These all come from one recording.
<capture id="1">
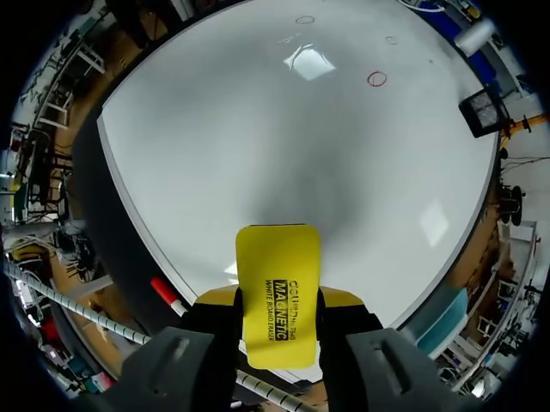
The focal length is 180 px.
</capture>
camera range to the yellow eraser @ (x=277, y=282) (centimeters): 9
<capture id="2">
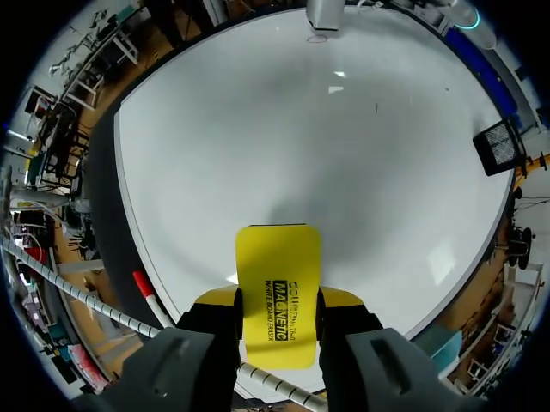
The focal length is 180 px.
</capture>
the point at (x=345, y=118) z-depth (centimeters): 17
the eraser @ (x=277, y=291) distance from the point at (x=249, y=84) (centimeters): 23
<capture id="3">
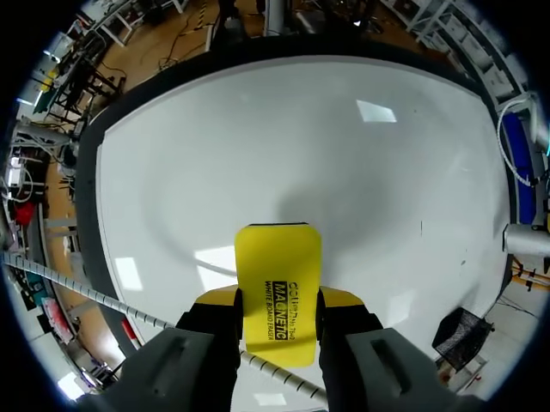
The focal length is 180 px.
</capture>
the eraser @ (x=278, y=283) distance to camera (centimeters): 9
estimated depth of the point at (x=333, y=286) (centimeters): 17
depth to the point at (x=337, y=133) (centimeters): 17
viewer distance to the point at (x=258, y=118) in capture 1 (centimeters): 17
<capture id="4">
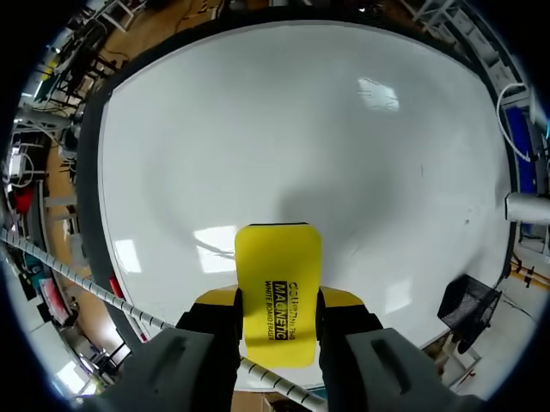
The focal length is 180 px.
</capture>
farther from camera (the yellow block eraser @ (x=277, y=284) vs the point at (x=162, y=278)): point at (x=162, y=278)
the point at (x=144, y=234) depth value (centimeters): 18
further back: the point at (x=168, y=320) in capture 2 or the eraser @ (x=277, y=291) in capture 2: point at (x=168, y=320) in capture 2
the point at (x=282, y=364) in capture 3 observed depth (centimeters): 9
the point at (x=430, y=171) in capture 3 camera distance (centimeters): 17
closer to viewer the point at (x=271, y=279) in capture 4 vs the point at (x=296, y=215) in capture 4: point at (x=271, y=279) in capture 4
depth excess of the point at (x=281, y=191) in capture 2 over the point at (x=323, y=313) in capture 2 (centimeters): 9
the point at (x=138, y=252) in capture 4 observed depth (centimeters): 18
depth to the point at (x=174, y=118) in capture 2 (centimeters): 19
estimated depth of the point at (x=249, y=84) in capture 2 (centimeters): 19
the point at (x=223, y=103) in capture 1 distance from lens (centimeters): 17
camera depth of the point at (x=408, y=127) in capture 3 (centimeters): 17
